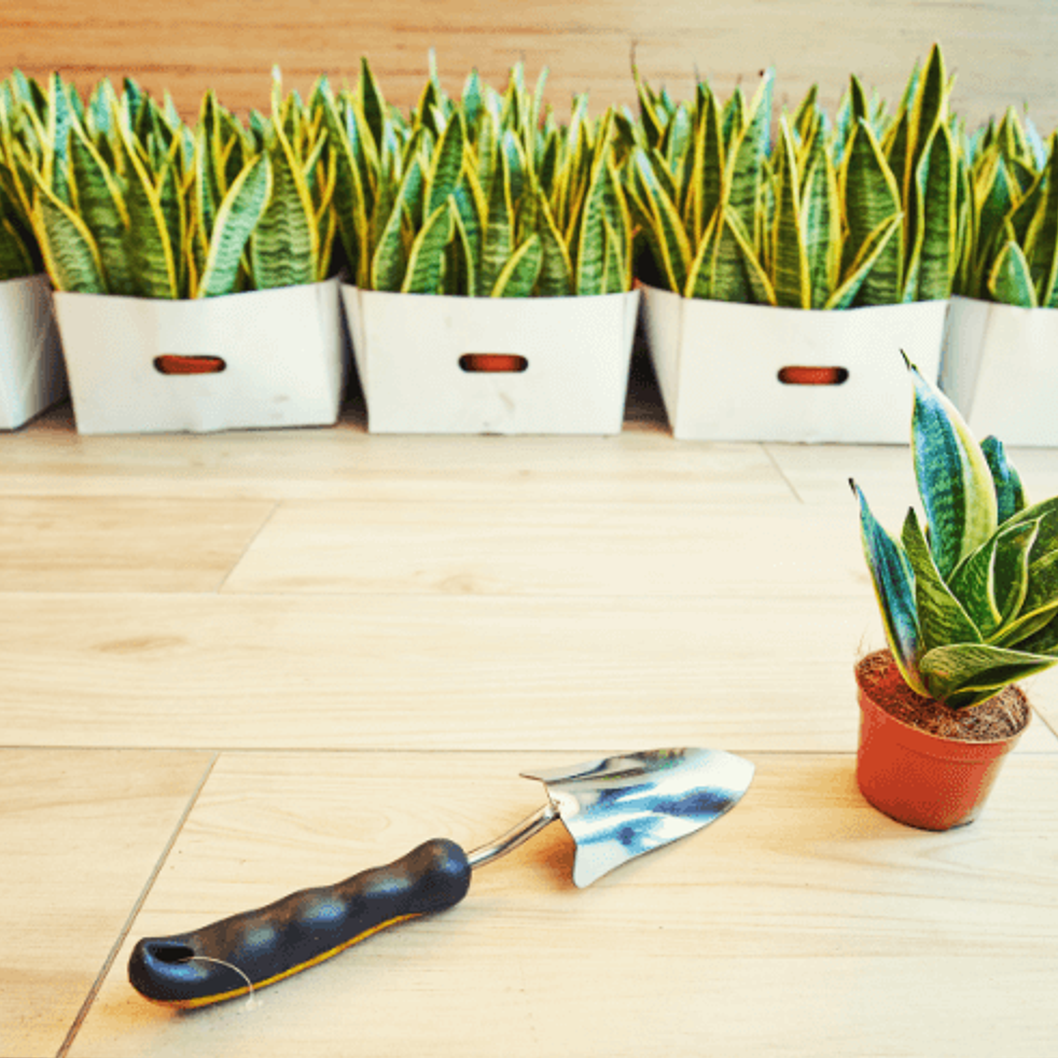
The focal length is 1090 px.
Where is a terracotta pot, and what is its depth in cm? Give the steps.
Position in the image: (925, 770)
Edge pixels: (858, 750), (990, 789)
Span in pixels = sqrt((990 - 858)**2 + (789 - 750)**2) = 138 px
Physical span ~ 6.8 cm
Depth = focal length * physical span / span in pixels = 1090 * 6.8 / 138 = 53.7 cm
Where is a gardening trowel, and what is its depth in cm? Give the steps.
Position in the image: (442, 873)
Edge pixels: (132, 985), (753, 766)
Span in pixels = sqrt((753 - 132)**2 + (985 - 766)**2) = 658 px
Physical span ~ 28.8 cm
Depth = focal length * physical span / span in pixels = 1090 * 28.8 / 658 = 47.7 cm
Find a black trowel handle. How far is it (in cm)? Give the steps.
Position in the image: (296, 929)
Edge pixels: (132, 985), (468, 865)
Span in pixels = sqrt((468 - 132)**2 + (985 - 865)**2) = 357 px
Physical span ~ 14.7 cm
Depth = focal length * physical span / span in pixels = 1090 * 14.7 / 357 = 44.9 cm
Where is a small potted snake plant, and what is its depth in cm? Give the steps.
Position in the image: (981, 613)
Edge pixels: (903, 819), (1015, 470)
Span in pixels = sqrt((1015 - 903)**2 + (819 - 470)**2) = 367 px
Physical span ~ 16.9 cm
Depth = focal length * physical span / span in pixels = 1090 * 16.9 / 367 = 50.2 cm
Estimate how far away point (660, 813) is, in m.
0.54
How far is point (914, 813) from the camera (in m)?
0.55
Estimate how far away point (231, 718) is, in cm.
62.6
